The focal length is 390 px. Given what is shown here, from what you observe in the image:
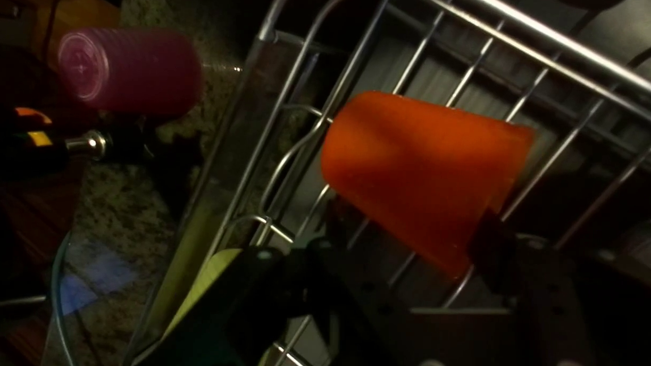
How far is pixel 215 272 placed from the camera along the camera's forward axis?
249 millimetres

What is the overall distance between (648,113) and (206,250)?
0.25 meters

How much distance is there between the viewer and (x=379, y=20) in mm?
234

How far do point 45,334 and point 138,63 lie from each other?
0.67 m

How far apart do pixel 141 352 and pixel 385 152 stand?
23.3 centimetres

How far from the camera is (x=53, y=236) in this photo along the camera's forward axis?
932 mm

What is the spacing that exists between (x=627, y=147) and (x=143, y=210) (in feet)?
1.34

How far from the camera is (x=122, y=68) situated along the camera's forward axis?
0.28 metres

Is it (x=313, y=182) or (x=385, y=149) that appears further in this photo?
(x=313, y=182)

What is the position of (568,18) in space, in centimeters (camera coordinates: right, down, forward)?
(13.1, -8.9, 20.9)

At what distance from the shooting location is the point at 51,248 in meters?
0.90

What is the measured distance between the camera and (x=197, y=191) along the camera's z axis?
0.21 metres

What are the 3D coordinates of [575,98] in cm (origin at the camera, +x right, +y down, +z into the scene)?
(13.9, -4.7, 21.5)

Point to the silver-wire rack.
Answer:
(472, 71)

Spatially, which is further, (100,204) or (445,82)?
(100,204)

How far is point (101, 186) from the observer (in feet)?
1.40

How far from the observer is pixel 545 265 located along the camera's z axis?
110 mm

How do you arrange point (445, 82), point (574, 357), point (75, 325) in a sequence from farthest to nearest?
1. point (75, 325)
2. point (445, 82)
3. point (574, 357)

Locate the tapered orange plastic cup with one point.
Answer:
(419,167)
